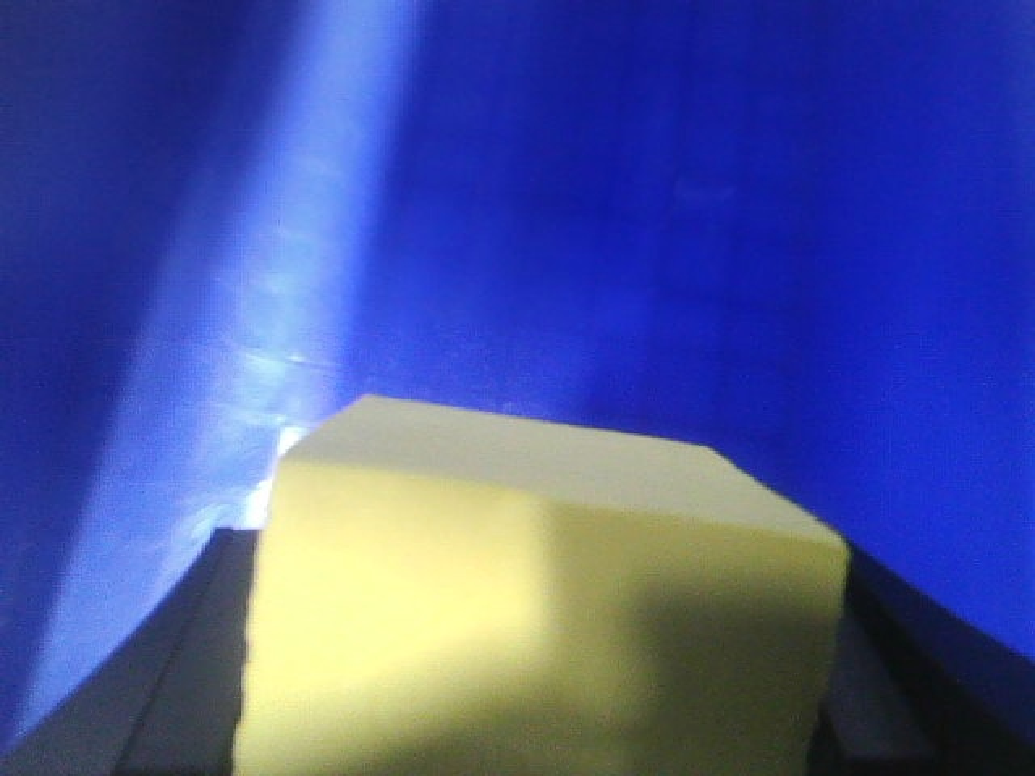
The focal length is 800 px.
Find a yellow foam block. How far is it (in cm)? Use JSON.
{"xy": [494, 594], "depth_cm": 8.1}
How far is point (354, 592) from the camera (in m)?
0.08
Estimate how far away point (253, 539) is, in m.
0.11
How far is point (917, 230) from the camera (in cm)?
24.7
